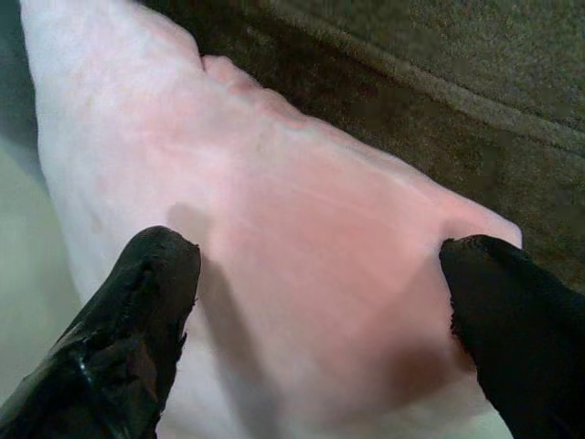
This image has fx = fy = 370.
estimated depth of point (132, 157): 13.5 cm.
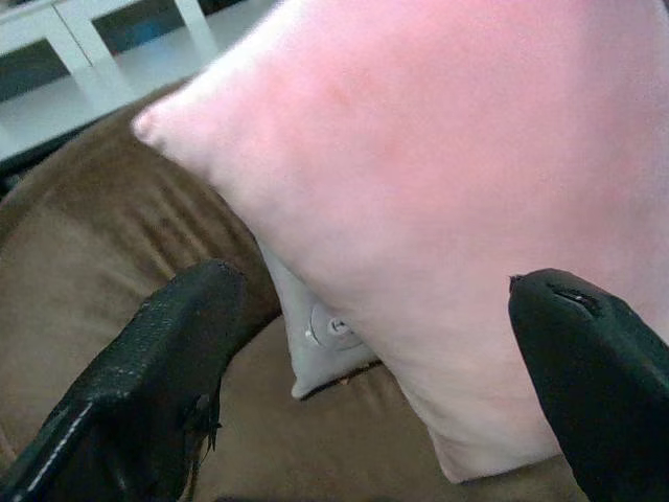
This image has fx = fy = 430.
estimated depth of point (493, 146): 21.9 cm.
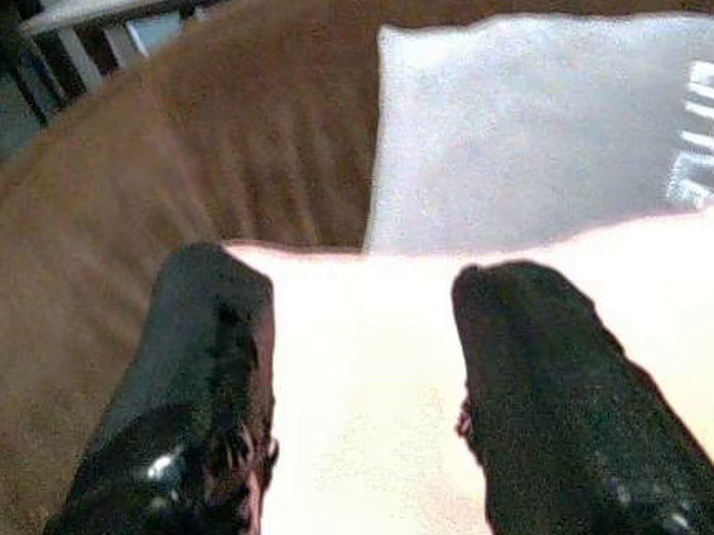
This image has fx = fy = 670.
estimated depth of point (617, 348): 7.6 cm.
